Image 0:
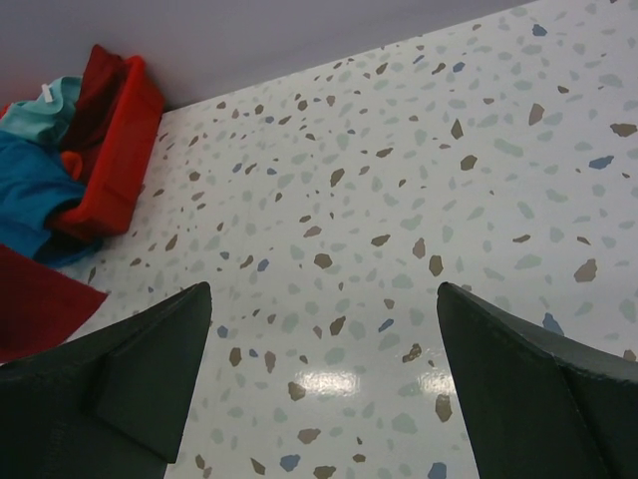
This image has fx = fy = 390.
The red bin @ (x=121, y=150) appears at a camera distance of 21.1 inches.
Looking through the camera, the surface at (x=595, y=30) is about 15.6 inches away.
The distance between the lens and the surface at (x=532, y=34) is 16.7 inches.
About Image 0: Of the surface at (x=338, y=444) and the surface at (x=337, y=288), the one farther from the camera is the surface at (x=337, y=288).
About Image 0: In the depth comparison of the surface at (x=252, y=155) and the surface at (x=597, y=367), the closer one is the surface at (x=597, y=367).
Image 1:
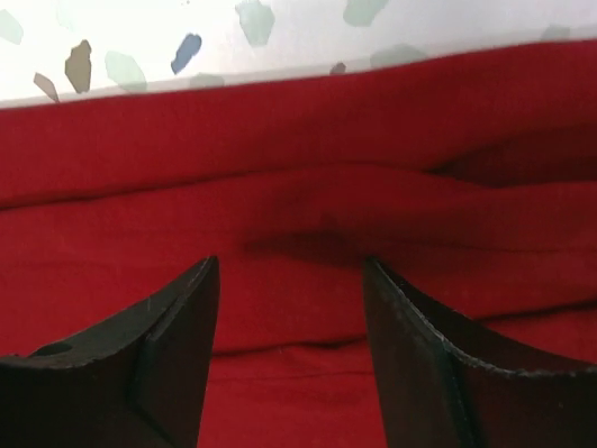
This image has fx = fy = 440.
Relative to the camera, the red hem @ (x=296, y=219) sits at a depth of 6.0 inches.
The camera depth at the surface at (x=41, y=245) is 7.6 inches.
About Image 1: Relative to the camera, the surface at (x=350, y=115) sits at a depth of 5.3 inches.
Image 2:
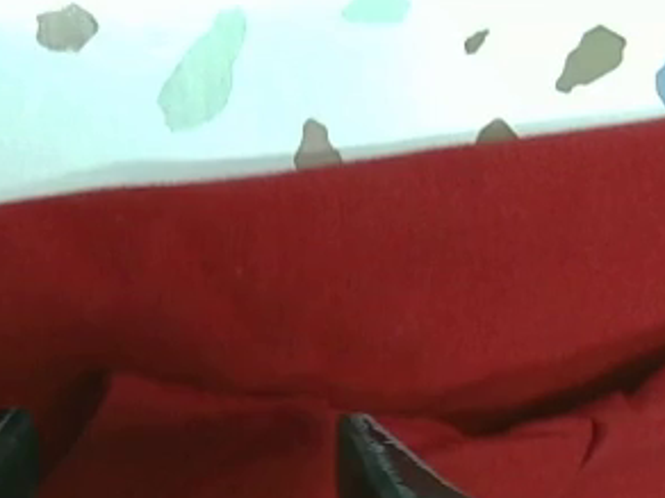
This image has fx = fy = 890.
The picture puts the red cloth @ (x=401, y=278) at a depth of 6.8 inches.
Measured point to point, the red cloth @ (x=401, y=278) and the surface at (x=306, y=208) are 1.0 inches apart.
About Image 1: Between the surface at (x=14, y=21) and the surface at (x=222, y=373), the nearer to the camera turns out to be the surface at (x=14, y=21).
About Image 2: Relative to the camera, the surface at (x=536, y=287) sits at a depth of 7.5 inches.
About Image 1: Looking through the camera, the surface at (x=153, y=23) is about 5.8 inches away.
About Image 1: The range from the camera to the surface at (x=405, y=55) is 5.1 inches.
